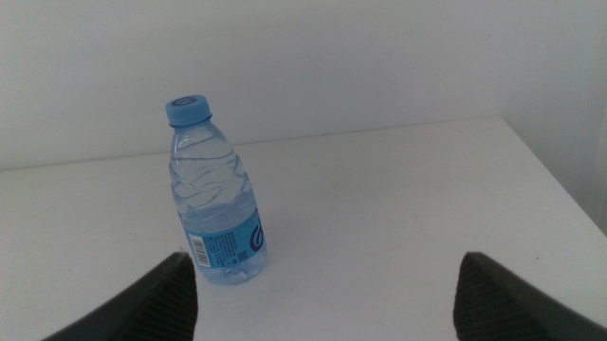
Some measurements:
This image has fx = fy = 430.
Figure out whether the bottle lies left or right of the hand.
Left, as far as I can tell.

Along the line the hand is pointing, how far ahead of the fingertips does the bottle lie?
212 millimeters forward.

